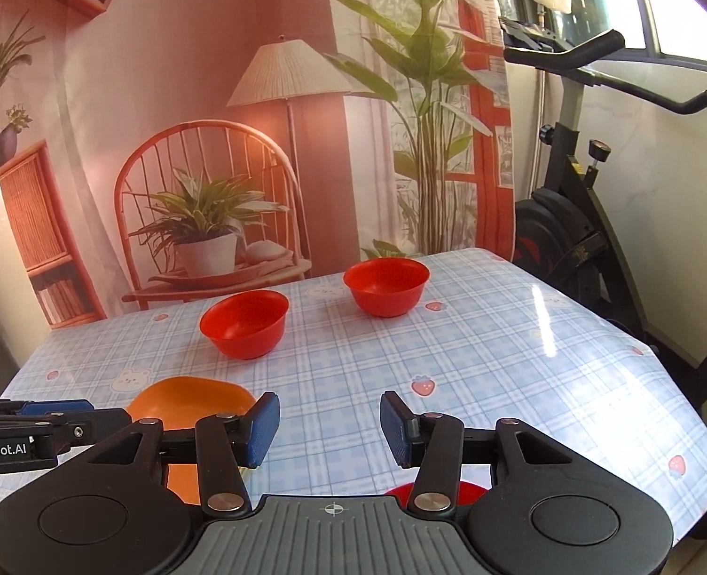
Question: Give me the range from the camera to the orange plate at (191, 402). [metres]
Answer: About 0.326 m

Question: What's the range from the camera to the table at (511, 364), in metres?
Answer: About 0.368 m

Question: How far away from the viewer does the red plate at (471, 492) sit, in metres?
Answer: About 0.192 m

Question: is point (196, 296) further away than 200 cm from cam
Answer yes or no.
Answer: No

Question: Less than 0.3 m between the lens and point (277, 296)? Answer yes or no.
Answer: No

